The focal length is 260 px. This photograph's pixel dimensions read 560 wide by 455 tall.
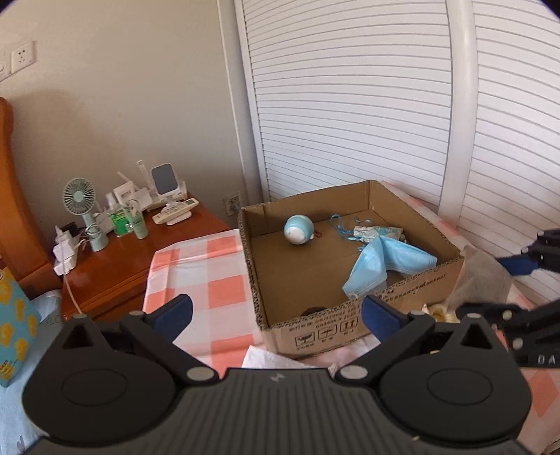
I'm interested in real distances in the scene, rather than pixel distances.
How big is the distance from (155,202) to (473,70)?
867 mm

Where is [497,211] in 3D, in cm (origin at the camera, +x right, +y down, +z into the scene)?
(40.6, -4.1, 35.6)

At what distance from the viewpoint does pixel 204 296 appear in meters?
0.368

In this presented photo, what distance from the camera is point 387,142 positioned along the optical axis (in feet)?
1.786

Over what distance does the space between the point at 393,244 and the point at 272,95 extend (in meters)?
0.694

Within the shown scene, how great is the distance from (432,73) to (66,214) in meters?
1.076

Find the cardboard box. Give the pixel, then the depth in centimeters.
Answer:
(354, 315), 24.3 centimeters

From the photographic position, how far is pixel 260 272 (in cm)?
37.7

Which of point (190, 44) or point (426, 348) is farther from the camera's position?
point (190, 44)

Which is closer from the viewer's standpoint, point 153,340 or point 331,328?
point 153,340

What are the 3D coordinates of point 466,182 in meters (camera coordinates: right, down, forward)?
(0.353, -0.096, 0.390)

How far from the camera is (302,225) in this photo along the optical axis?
15.55 inches

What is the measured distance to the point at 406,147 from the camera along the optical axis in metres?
0.509

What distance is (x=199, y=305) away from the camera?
1.162ft

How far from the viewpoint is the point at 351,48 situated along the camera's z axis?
0.479 m

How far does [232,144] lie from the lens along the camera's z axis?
97.2cm

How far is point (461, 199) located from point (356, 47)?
405 millimetres

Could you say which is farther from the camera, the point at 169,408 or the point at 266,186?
the point at 266,186
